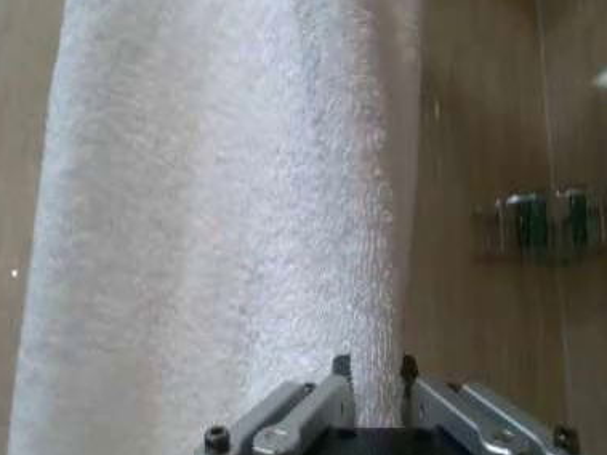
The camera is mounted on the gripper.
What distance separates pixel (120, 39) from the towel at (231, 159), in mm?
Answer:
About 92 millimeters.
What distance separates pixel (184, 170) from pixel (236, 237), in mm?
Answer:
About 49 millimeters.
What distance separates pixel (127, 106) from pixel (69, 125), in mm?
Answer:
About 31 millimeters.
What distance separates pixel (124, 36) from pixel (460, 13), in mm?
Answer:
About 960 millimeters.
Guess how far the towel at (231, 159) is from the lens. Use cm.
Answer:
Depth: 27.7 centimeters.
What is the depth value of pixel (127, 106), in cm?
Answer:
30.4 centimeters, roughly.
